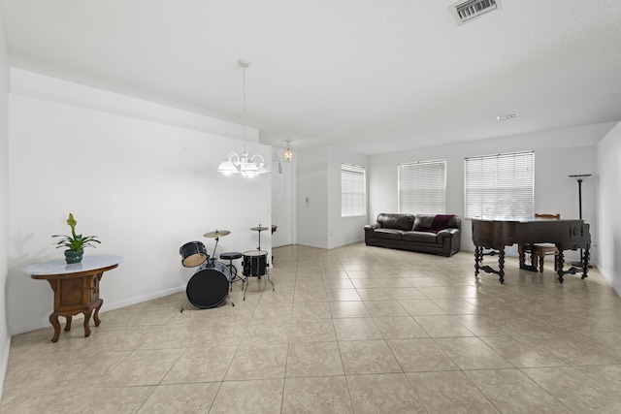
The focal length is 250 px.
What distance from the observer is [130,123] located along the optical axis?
329cm

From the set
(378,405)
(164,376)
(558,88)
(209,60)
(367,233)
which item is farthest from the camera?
(367,233)

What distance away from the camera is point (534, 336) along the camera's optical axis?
243cm

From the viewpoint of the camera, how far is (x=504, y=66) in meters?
2.79

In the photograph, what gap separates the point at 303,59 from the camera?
2.67 m

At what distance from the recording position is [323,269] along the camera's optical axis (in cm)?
496

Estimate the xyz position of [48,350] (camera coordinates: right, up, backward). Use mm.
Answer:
(-2382, -1303, -2307)

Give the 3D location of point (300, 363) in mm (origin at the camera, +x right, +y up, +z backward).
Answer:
(-84, -1287, -2094)

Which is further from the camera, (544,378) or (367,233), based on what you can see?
(367,233)

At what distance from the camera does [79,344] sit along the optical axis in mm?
2398

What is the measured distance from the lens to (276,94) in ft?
11.6

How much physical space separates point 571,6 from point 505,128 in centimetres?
377

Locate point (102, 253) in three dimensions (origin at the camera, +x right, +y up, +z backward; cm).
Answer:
(-253, -57, -309)

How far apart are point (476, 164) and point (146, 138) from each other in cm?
698

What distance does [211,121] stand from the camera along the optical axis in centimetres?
444

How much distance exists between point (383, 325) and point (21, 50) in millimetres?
4644

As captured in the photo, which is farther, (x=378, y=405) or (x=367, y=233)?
(x=367, y=233)

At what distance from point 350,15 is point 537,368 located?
10.3ft

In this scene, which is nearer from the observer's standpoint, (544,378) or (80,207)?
(544,378)

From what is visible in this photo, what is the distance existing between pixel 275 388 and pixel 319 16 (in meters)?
2.87

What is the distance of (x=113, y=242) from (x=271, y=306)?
83.7 inches

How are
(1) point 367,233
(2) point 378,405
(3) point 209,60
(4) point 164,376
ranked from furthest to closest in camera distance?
(1) point 367,233
(3) point 209,60
(4) point 164,376
(2) point 378,405

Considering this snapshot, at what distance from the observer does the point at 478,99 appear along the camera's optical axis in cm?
371
